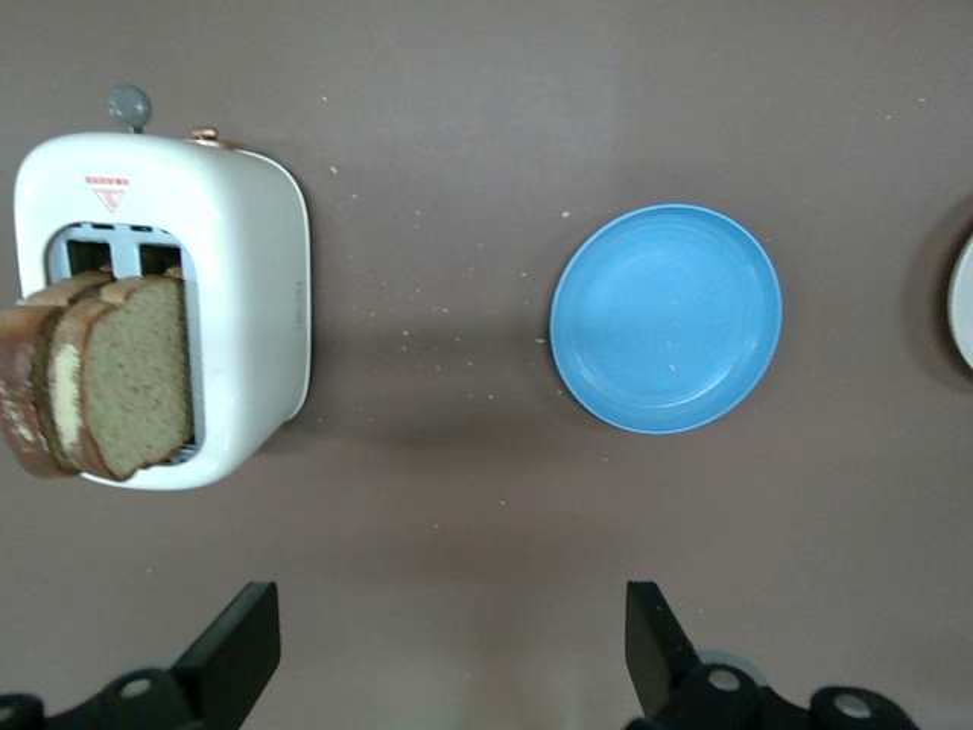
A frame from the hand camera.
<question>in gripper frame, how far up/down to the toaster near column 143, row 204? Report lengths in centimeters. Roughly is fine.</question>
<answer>up: 14</answer>
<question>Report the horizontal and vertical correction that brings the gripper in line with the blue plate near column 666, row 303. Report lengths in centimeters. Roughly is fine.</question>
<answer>right: 16, up: 9</answer>
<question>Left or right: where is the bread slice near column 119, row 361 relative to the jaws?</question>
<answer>left</answer>
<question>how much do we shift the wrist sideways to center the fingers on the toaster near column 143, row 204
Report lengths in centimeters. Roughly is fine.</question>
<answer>left: 19</answer>
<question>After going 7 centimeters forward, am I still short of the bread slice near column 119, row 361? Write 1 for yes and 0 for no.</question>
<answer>1</answer>
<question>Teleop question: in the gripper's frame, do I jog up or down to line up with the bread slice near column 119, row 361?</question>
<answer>up</answer>
